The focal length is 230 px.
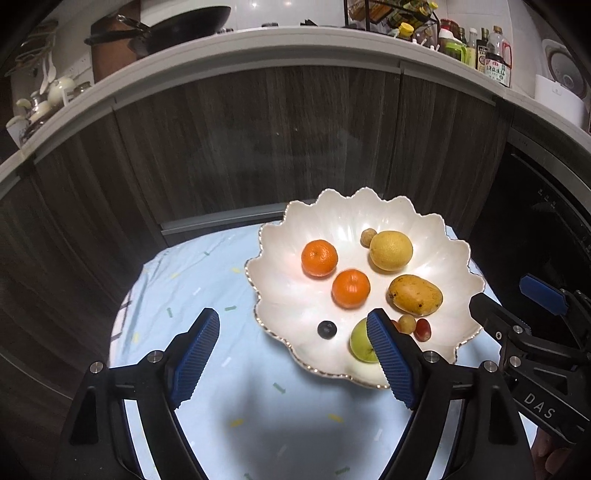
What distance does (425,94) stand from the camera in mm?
348

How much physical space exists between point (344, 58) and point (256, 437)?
0.57 metres

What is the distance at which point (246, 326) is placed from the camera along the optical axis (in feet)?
0.85

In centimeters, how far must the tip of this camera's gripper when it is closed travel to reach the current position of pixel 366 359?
12.2

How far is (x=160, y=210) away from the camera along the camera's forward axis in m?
0.47

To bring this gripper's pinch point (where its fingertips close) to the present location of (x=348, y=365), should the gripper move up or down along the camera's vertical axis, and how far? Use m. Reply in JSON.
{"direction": "down", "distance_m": 0.080}

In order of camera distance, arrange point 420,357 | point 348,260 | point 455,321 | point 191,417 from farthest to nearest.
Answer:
point 348,260 > point 455,321 > point 191,417 > point 420,357

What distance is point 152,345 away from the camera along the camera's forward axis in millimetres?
233

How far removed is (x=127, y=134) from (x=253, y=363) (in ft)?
1.57

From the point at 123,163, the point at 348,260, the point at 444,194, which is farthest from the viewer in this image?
the point at 444,194

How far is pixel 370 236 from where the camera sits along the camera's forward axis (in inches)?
12.70

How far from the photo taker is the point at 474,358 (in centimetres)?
19.2

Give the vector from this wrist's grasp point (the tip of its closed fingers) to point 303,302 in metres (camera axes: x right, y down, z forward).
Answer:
(0.014, 0.029, 0.143)

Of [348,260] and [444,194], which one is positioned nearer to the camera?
[348,260]

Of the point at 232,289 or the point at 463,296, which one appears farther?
the point at 232,289

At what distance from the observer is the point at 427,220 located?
0.965 ft

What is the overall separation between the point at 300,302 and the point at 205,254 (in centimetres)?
17.6

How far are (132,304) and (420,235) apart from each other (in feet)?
1.46

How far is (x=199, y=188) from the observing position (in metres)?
0.46

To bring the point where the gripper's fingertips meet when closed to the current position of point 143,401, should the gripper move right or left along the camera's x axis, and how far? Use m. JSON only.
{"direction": "left", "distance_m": 0.046}

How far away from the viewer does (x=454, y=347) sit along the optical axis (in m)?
0.17

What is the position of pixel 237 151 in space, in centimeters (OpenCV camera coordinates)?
(-11.0, -19.8, 41.6)

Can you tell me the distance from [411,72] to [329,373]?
21.15 inches

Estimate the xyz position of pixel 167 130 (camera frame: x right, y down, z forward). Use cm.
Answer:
(-24.6, -23.7, 35.0)

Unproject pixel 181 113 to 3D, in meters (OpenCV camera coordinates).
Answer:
(-0.209, -0.260, 0.334)

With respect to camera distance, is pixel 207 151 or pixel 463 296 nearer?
pixel 463 296

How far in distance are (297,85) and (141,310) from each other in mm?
456
